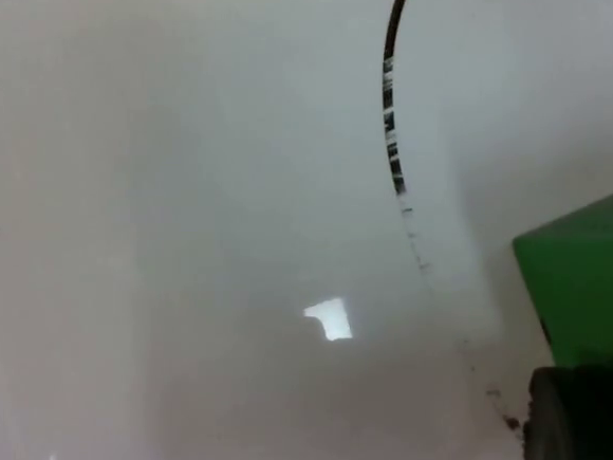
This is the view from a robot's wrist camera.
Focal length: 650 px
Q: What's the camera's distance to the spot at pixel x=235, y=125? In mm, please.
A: 130 millimeters.
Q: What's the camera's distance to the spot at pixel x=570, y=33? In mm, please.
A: 149 millimeters.
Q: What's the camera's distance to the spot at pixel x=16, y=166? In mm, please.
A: 121 millimeters.
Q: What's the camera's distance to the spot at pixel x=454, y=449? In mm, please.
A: 135 millimeters.
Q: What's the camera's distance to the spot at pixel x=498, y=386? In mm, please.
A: 137 millimeters.
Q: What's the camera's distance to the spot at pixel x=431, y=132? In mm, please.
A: 136 millimeters.
